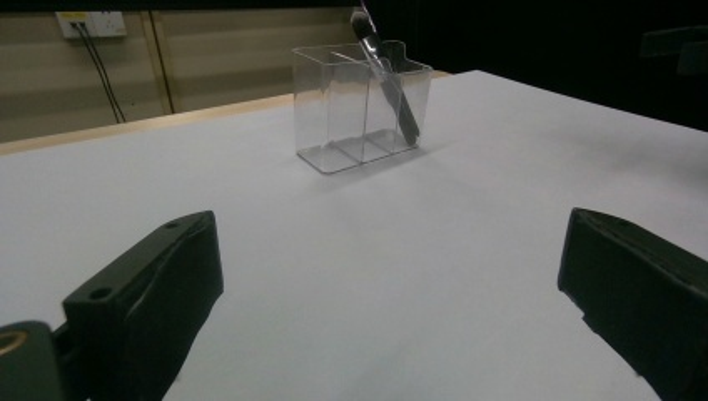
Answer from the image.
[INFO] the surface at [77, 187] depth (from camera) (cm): 30
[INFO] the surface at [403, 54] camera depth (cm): 38
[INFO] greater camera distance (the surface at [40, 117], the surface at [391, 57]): surface at [40, 117]
